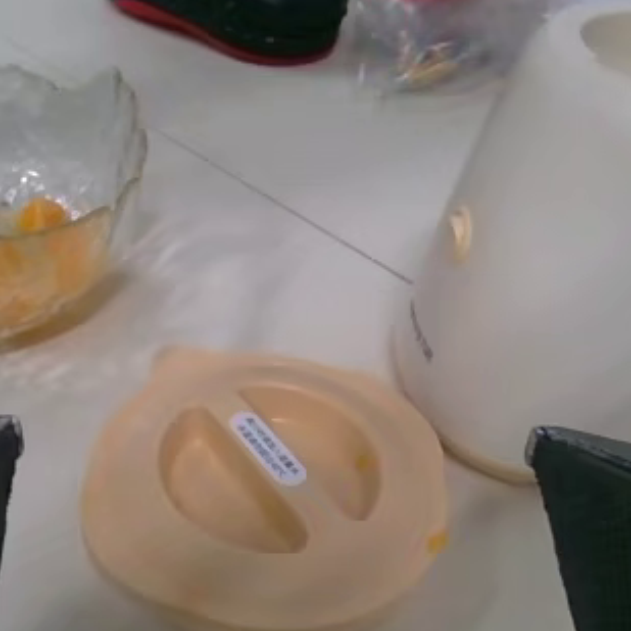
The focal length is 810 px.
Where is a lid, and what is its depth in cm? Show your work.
Pixel: (264, 489)
Edge pixels: (90, 467), (444, 537)
Size in the image = √((444 - 90)² + (537 - 467)²) = 361 px
Actual size ≈ 13.0 cm
Distance from the camera = focal length × actual size / size in the image = 810 × 13.0 / 361 = 29.2 cm
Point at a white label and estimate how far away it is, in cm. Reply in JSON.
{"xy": [256, 433], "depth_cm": 30.3}
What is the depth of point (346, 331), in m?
0.389
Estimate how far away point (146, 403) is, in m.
0.322
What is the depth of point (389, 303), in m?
0.406
